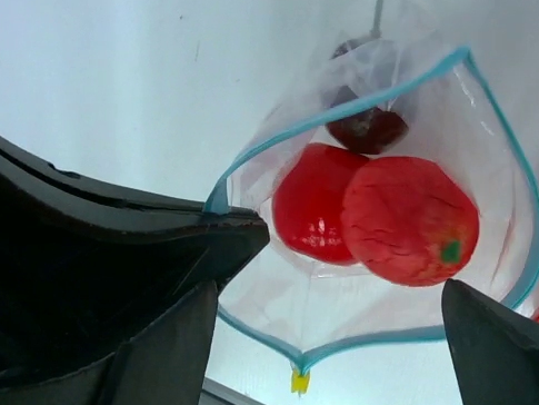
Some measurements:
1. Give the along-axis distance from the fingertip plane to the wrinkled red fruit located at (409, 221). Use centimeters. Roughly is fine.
5 centimeters from the fingertips.
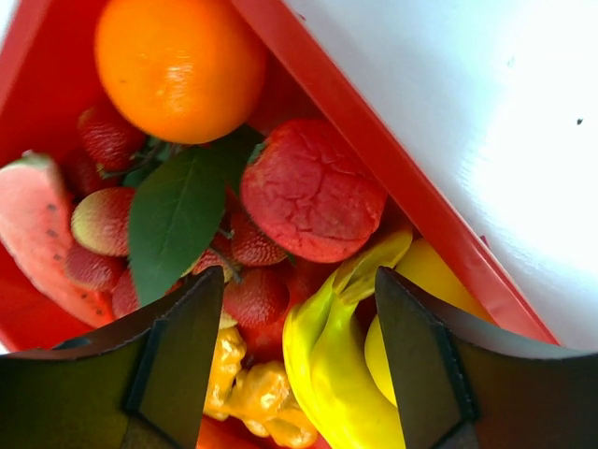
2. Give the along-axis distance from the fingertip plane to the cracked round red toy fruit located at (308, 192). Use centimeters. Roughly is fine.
3 centimeters from the fingertips.
